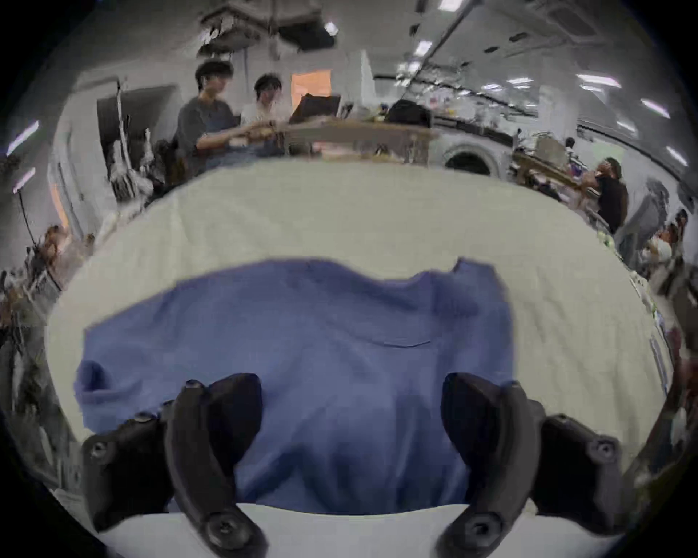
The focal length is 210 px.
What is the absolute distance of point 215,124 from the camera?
82.0 cm

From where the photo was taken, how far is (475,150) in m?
0.939

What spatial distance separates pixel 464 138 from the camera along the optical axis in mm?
894

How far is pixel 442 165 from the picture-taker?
1.059 metres

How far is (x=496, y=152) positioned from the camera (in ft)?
2.945

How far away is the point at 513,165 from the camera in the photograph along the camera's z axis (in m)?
0.908

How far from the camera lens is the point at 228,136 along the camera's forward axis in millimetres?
878
